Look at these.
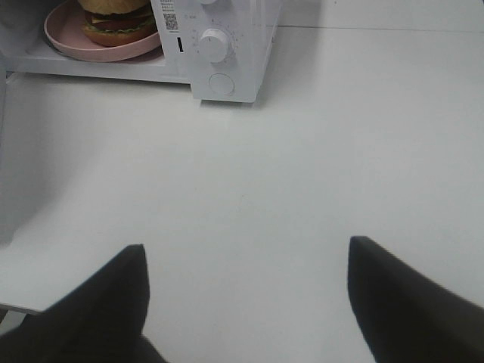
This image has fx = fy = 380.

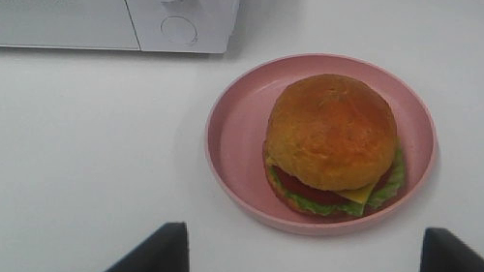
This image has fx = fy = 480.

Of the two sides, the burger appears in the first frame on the left.
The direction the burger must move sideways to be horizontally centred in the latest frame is left.
